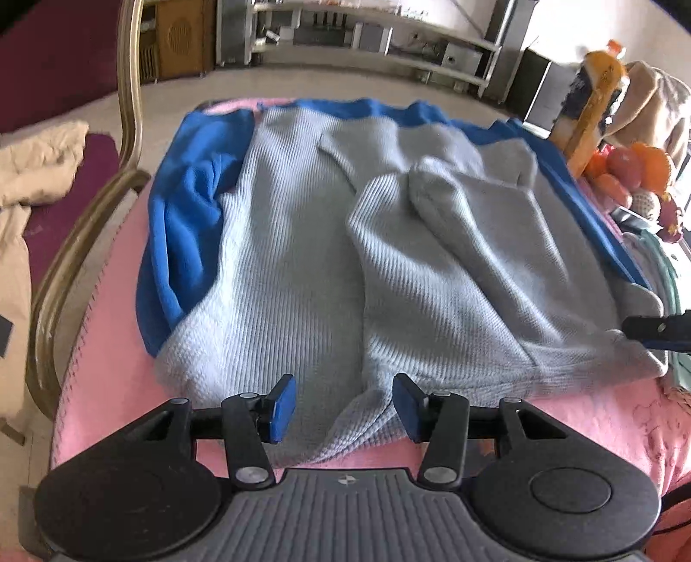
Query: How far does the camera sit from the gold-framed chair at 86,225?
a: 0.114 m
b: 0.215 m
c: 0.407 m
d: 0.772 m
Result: b
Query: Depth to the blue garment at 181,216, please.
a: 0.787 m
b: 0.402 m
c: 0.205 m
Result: c
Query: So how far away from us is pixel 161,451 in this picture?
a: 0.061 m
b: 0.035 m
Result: a
